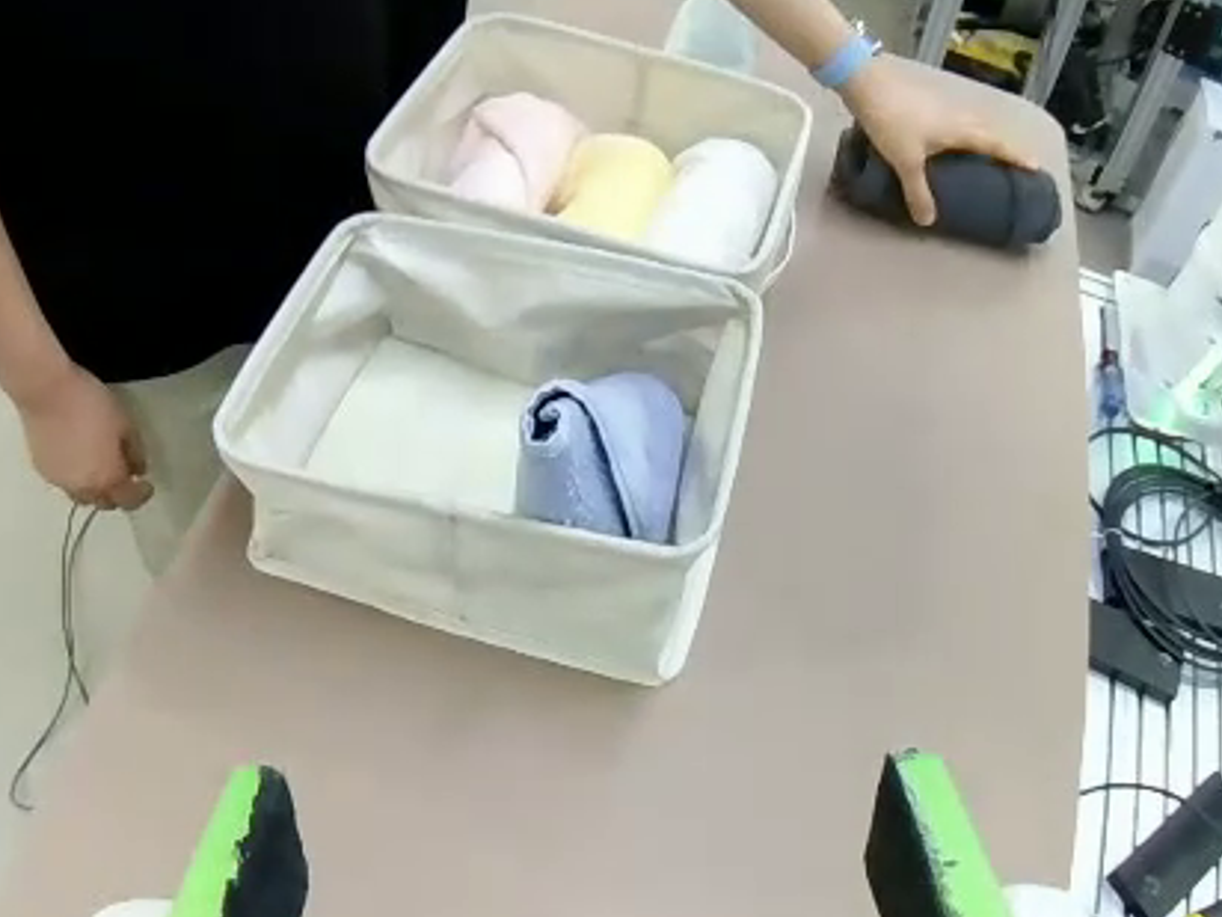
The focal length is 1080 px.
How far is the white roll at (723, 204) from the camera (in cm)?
77.9
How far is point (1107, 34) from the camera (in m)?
2.36
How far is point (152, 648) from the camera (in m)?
0.62
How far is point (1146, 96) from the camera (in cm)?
205.3
